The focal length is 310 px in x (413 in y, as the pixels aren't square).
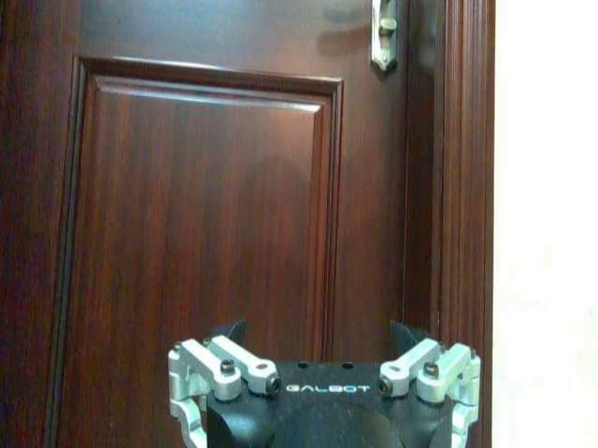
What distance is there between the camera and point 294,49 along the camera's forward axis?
1.686 ft

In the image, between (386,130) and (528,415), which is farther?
(386,130)

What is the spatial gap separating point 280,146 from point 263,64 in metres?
0.108

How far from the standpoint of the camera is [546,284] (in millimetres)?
418

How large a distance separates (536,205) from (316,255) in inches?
12.70

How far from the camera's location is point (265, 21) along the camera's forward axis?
1.685 feet

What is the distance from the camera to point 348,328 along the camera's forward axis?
495mm

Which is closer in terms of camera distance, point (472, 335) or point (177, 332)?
point (472, 335)

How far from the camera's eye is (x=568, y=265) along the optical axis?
42.2 centimetres

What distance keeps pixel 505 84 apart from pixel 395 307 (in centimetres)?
29.6

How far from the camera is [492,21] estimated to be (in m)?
0.412

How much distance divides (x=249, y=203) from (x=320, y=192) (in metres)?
0.118

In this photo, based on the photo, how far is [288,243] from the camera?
0.497 metres

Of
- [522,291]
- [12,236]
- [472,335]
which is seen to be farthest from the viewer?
[12,236]

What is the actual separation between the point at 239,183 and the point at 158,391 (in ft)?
0.912

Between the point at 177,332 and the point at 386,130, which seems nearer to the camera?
the point at 177,332

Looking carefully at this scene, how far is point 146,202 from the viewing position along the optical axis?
1.585 ft

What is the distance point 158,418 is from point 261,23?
51.1 cm

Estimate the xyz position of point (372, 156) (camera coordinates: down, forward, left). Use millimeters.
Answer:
(-91, 512, -115)

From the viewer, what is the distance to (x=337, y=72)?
1.695ft

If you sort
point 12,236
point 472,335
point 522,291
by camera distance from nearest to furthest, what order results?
point 472,335, point 522,291, point 12,236

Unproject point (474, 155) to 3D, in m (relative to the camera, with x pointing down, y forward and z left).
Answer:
(-0.072, 0.401, -0.226)

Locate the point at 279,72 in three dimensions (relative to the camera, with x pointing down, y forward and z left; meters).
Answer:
(-0.197, 0.510, 0.042)
